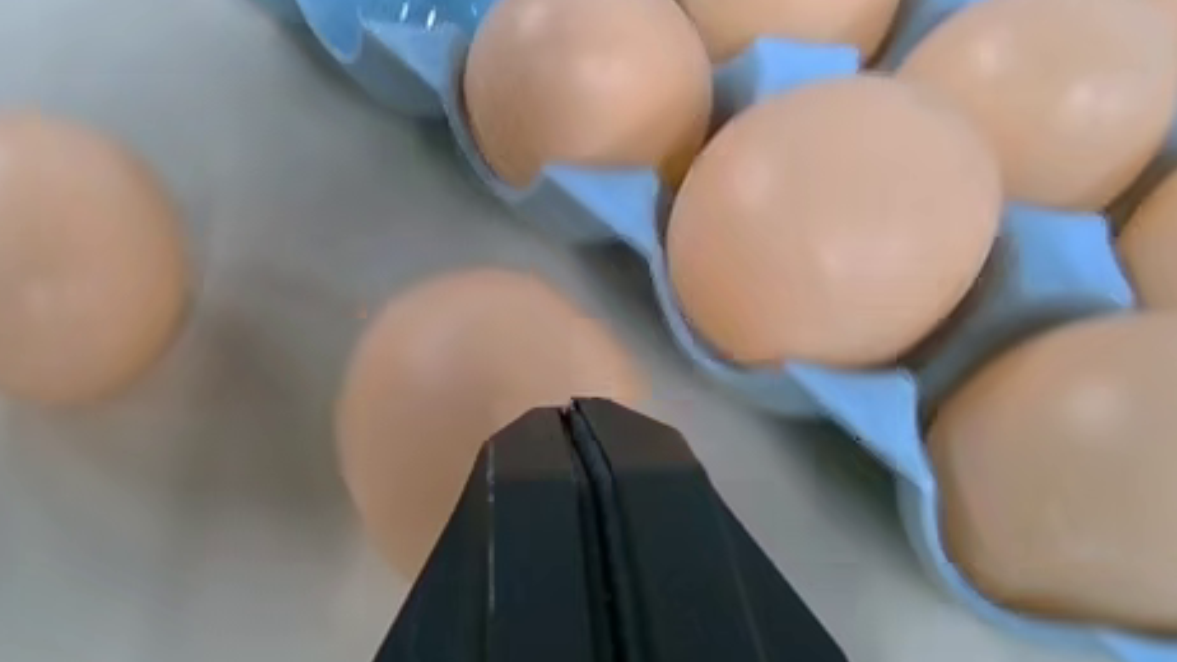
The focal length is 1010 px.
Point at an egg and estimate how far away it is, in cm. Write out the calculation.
Position in the image: (831, 225)
Edge pixels: (668, 221), (997, 221)
Size in pixels = 997 - 668 = 329 px
Real size ≈ 4.4 cm
Depth = focal length · real size / size in pixels = 1010 · 4.4 / 329 = 13.5 cm
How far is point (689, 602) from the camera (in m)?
0.065
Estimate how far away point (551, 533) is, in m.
0.070
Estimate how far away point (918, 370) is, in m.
0.144
